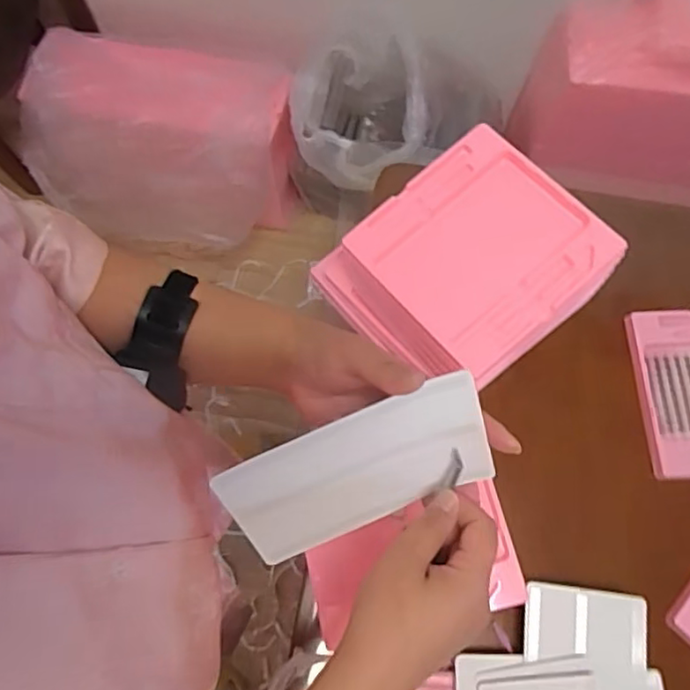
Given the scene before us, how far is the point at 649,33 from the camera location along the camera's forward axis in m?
1.062

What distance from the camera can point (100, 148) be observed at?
1243mm

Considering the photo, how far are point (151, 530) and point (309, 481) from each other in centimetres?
10.3

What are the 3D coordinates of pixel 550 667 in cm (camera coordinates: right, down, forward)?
(19.3, 30.2, 59.3)

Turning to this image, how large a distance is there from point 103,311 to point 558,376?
51.7 centimetres

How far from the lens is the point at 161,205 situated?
1.303m

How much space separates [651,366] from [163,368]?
563 mm

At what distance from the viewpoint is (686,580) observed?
25.59 inches

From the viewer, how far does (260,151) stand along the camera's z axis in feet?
4.030

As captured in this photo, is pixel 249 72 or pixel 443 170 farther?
pixel 249 72

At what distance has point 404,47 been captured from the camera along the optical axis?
130.3cm

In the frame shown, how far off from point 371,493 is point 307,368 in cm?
9.6

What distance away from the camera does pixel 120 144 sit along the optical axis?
1.231m

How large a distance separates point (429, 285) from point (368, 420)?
0.803 ft

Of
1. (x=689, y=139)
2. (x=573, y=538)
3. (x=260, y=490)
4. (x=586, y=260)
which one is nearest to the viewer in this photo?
(x=260, y=490)

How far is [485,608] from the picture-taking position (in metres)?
0.381

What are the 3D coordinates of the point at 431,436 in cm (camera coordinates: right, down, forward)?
(5.6, 5.9, 40.9)

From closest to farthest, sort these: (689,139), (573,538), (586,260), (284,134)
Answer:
(586,260) < (573,538) < (689,139) < (284,134)

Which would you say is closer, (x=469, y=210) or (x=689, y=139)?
(x=469, y=210)

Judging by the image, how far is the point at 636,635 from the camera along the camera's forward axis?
0.597 meters

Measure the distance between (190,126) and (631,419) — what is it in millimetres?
989

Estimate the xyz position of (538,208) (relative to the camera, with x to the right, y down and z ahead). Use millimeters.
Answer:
(186, -132, 594)
